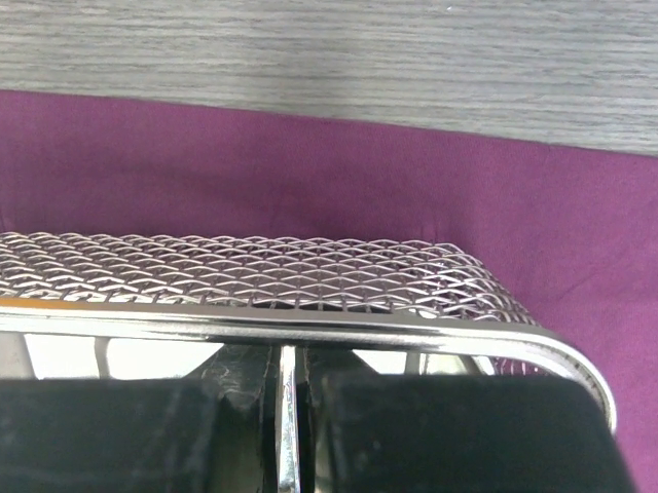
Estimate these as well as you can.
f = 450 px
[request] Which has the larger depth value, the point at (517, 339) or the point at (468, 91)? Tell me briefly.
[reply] The farther one is the point at (468, 91).
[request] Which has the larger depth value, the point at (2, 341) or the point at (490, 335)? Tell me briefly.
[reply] The farther one is the point at (2, 341).
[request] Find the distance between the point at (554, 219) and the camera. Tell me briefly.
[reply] Depth: 15.0 centimeters.
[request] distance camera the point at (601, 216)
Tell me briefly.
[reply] I'd estimate 15.0 centimeters.
